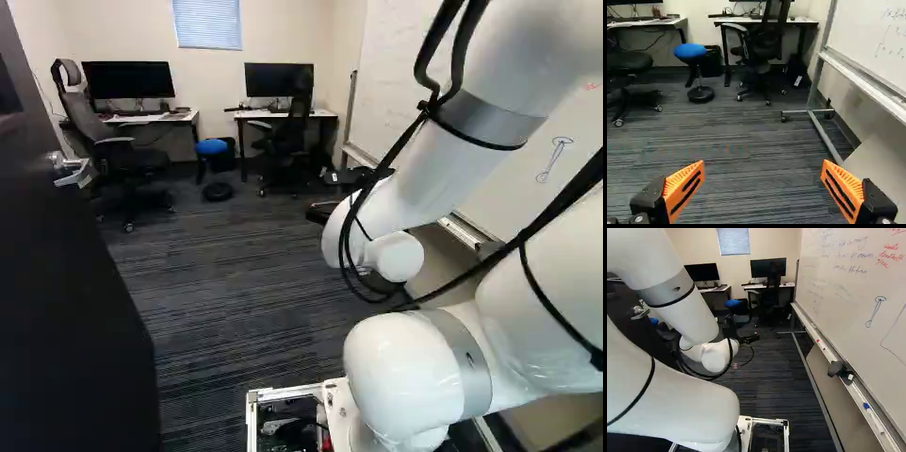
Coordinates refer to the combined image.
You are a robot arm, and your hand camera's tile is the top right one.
### Can you tell how far the chair near (619, 63) is from the camera?
144 cm

### How far from the camera would you say the spot at (607, 101) is?
193 cm

### How far does the spot at (883, 11) lie from the point of view of this shot?
73 cm

